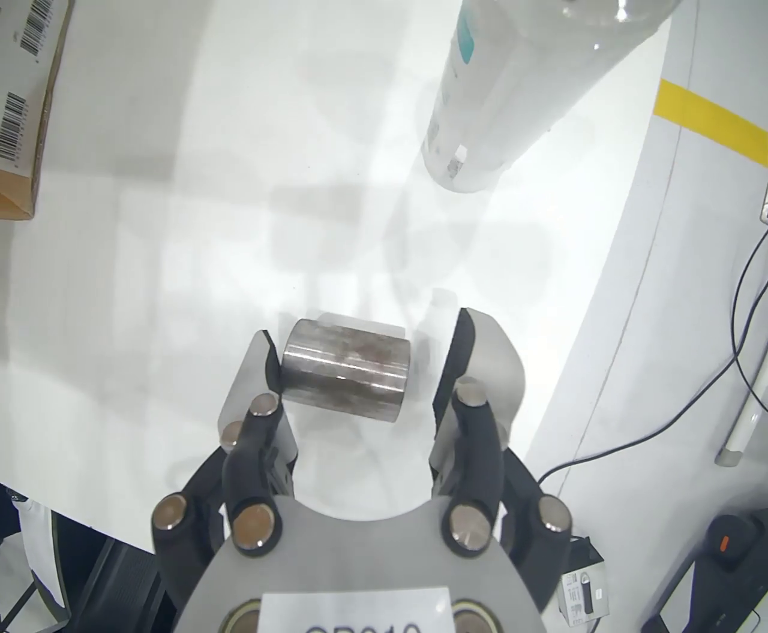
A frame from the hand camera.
- the short metal cylinder seen at x=346, y=371 span across (inches): 1.4
- distant one of the white bottle seen at x=504, y=101, the short metal cylinder seen at x=346, y=371: short metal cylinder
- the short metal cylinder seen at x=346, y=371 / the white bottle seen at x=504, y=101 distance (inches): 3.9
- the short metal cylinder seen at x=346, y=371 span (inches): 1.9
